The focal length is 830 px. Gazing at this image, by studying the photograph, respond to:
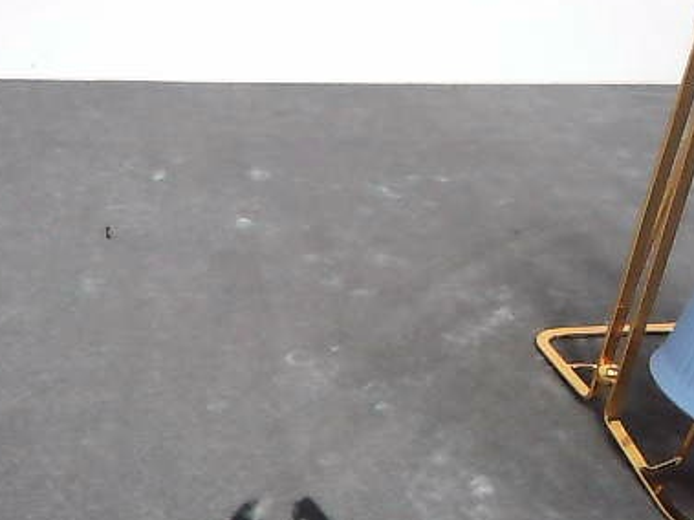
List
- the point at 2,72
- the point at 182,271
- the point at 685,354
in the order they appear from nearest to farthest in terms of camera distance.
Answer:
1. the point at 685,354
2. the point at 182,271
3. the point at 2,72

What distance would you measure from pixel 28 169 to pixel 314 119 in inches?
8.90

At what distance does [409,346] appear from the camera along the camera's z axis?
1.270ft

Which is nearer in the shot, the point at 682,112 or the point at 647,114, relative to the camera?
the point at 682,112

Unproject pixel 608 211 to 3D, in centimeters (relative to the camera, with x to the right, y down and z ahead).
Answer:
(16.3, -2.9, 54.2)

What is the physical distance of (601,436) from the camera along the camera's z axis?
342 mm

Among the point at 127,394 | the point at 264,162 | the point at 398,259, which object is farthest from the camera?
the point at 264,162

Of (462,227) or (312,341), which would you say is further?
(462,227)

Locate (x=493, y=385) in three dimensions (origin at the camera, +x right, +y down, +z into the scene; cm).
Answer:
(6.4, 5.5, 36.6)

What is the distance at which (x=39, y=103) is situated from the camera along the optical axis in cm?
64.4

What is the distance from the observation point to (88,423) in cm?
31.8

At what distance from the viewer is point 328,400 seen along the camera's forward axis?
346mm

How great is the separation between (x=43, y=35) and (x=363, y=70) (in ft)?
0.89

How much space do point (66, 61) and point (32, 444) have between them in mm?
469

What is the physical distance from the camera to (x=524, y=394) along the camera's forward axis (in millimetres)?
363

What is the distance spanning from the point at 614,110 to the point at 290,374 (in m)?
0.47

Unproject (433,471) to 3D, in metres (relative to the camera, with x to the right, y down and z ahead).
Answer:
(0.033, 0.080, 0.313)

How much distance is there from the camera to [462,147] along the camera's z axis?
2.060 ft

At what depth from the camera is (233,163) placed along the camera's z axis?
566mm

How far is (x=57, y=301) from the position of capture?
1.295ft

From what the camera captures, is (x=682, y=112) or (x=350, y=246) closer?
(x=682, y=112)

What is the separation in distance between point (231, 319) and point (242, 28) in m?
0.39

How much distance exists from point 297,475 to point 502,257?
216 millimetres
